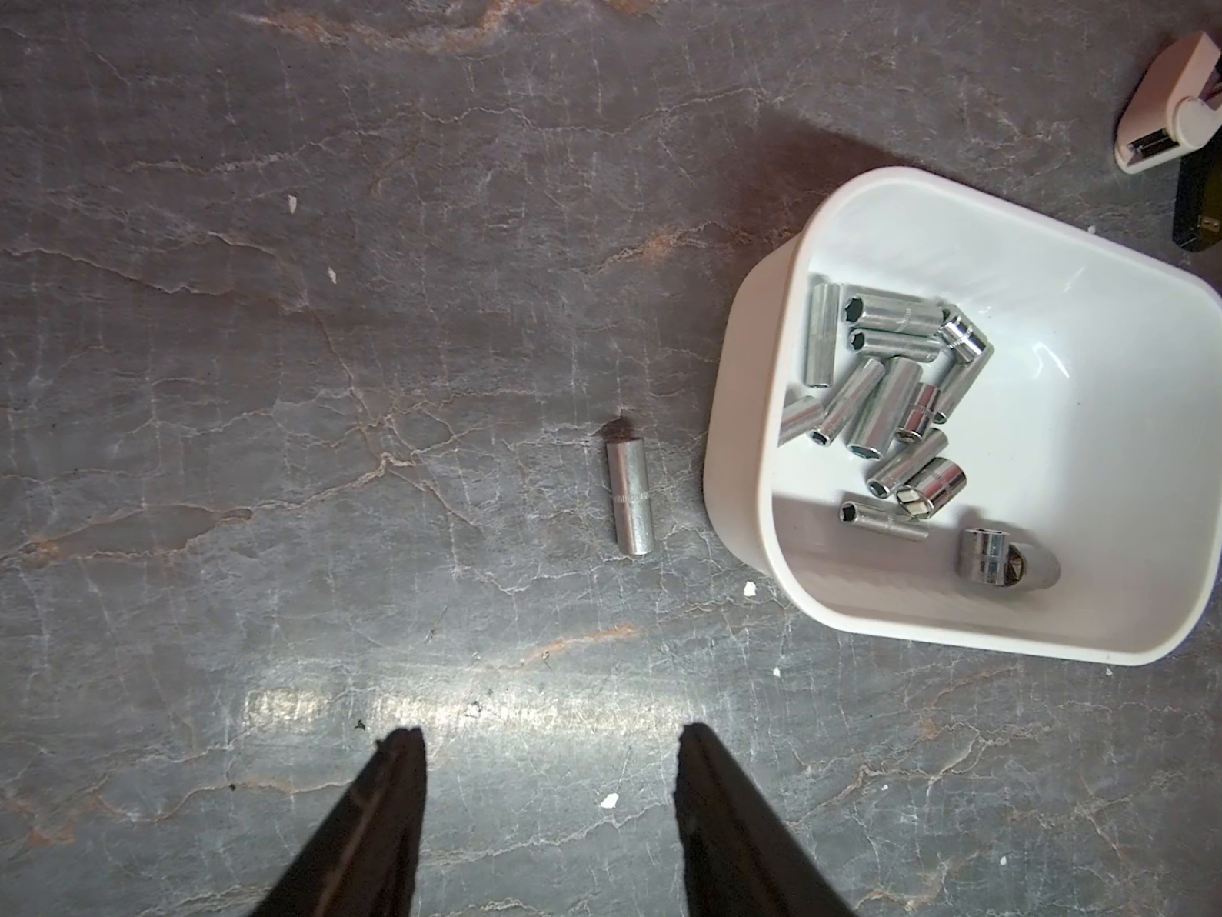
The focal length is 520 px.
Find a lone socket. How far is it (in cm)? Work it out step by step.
Pixel: (629, 498)
Opposite edges: (624, 435), (637, 554)
Apparent size = sqrt((637 - 624)^2 + (554 - 435)^2) = 120 px
Actual size ≈ 5.0 cm
Distance from the camera = focal length * actual size / apparent size = 520 * 5.0 / 120 = 21.7 cm
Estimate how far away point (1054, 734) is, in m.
0.31
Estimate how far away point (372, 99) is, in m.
0.21
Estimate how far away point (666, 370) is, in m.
0.24
